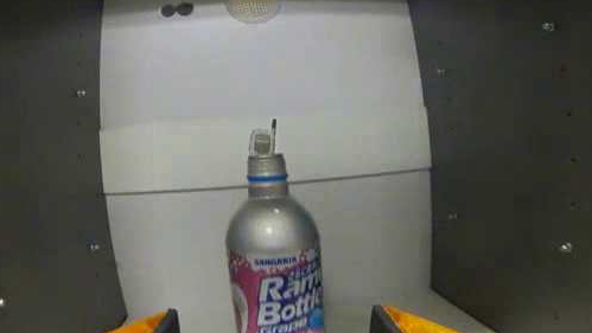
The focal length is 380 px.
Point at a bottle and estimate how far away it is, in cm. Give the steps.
Pixel: (275, 288)
Edges: (228, 264), (320, 255)
Size in the image = √((320 - 228)² + (264 - 255)²) = 92 px
Actual size ≈ 5.5 cm
Depth = focal length · actual size / size in the image = 380 · 5.5 / 92 = 22.7 cm
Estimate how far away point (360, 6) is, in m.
0.388
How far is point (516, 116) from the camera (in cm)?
23.9
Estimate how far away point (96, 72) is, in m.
0.348
